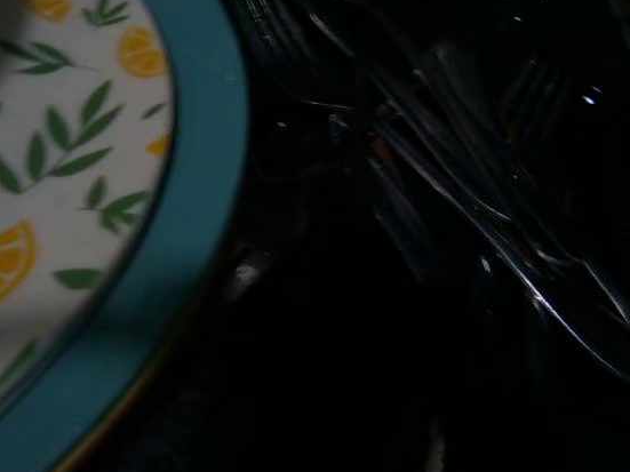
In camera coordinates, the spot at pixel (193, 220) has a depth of 7.1 centimetres.
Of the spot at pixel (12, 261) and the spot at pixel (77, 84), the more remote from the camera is the spot at pixel (77, 84).
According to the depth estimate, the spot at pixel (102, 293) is 7.3 centimetres from the camera.
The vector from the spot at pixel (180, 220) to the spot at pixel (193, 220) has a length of 0.4 centimetres.
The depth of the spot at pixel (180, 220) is 7.4 centimetres.
